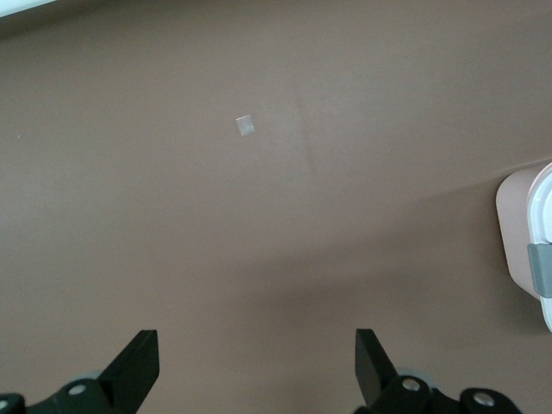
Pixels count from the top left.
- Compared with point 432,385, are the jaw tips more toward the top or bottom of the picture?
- Top
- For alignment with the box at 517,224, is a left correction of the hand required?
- No
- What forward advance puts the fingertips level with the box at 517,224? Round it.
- About 0.26 metres
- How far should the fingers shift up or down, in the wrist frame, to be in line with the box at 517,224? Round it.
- 0.02 metres up
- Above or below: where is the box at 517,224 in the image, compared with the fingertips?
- Above
